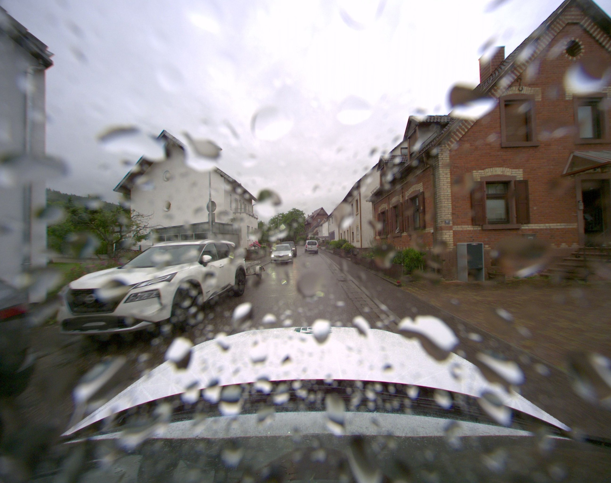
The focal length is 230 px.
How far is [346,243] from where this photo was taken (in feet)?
85.3

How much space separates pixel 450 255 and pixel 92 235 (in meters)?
14.2

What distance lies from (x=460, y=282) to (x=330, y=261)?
10.8 m

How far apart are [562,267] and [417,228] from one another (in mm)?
4772

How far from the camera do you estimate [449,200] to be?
806 centimetres

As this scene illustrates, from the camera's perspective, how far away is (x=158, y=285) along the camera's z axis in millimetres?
3584

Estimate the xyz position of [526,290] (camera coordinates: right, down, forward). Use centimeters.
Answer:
(588, 136, 620)

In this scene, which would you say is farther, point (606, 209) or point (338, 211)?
point (338, 211)

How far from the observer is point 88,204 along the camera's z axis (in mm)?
9370

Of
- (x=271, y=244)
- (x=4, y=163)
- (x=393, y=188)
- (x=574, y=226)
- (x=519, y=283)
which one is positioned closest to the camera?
(x=4, y=163)

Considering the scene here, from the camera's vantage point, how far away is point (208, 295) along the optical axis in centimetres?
478

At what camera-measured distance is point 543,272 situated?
803 centimetres

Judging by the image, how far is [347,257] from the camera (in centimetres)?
2047

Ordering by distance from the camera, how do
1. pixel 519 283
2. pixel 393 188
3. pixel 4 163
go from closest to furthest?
pixel 4 163 → pixel 519 283 → pixel 393 188

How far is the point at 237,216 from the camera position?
23.2m

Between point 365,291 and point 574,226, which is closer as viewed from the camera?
point 365,291

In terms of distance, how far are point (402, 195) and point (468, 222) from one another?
3.95 m

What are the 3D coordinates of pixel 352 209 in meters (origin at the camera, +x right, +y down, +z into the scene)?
(4.88, -3.43, 26.24)

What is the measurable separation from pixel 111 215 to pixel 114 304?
9.95 metres

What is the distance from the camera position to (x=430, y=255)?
8.94 metres

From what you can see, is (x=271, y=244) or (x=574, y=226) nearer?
(x=574, y=226)

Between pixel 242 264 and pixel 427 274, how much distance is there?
6812 millimetres

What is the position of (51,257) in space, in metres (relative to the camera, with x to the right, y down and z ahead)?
(-5.58, 0.37, 4.93)
